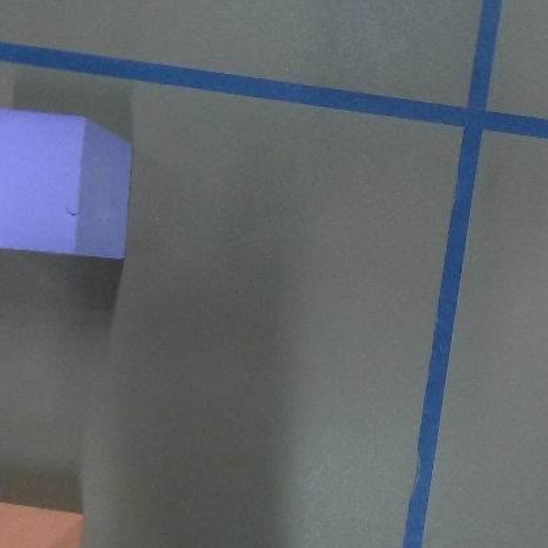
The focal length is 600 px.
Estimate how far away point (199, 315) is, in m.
0.323
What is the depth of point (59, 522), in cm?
31.2
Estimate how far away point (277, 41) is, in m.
0.319
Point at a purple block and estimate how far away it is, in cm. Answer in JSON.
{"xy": [33, 180], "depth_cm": 25.9}
